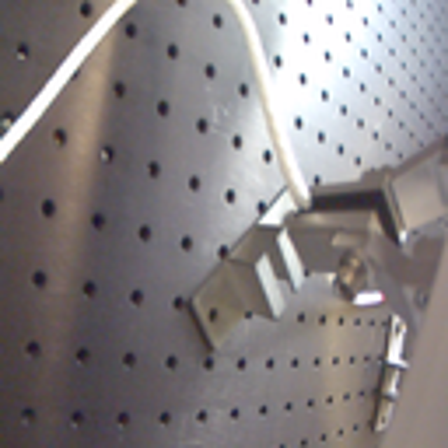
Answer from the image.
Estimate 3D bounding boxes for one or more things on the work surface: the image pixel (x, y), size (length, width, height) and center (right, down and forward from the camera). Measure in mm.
- metal bracket: [253, 274]; [85, 30, 29]; [23, 20, 213] mm

